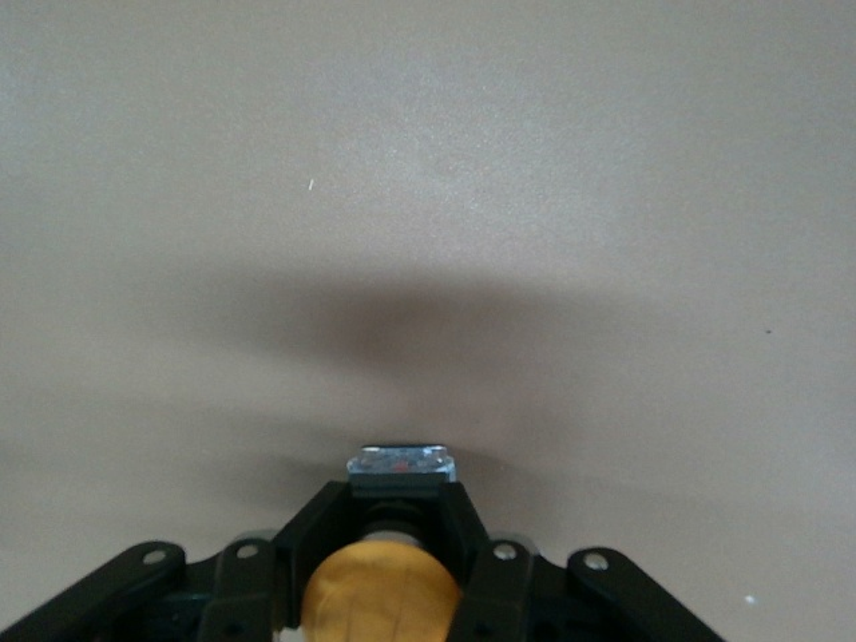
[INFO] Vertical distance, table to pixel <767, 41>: 0 mm.
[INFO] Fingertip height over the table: 33 mm.
